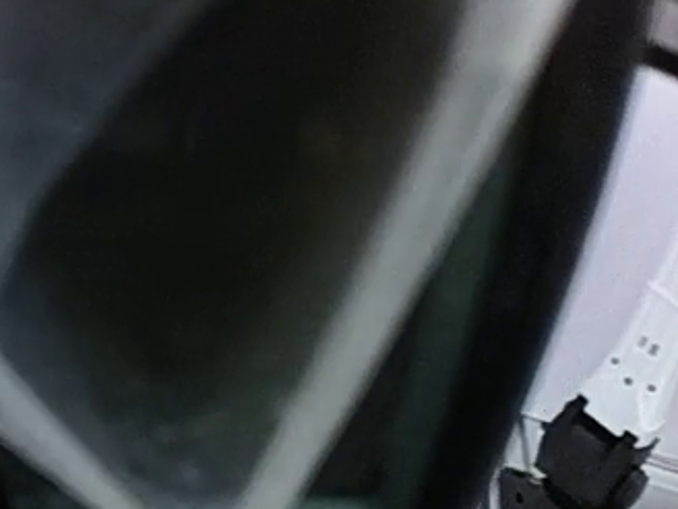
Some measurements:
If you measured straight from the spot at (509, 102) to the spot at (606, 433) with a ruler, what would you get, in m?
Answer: Between the spot at (509, 102) and the spot at (606, 433), the distance is 0.495 m.
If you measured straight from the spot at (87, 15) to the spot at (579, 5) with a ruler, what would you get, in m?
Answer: Between the spot at (87, 15) and the spot at (579, 5), the distance is 0.030 m.
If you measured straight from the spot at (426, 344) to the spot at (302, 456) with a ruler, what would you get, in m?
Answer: Between the spot at (426, 344) and the spot at (302, 456), the distance is 0.013 m.
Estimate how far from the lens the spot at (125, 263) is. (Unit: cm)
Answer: The distance from the camera to the spot at (125, 263) is 4.4 cm.
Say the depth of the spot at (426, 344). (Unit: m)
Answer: The distance between the lens and the spot at (426, 344) is 0.050 m.
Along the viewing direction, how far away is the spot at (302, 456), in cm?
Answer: The camera is separated from the spot at (302, 456) by 5.3 cm.
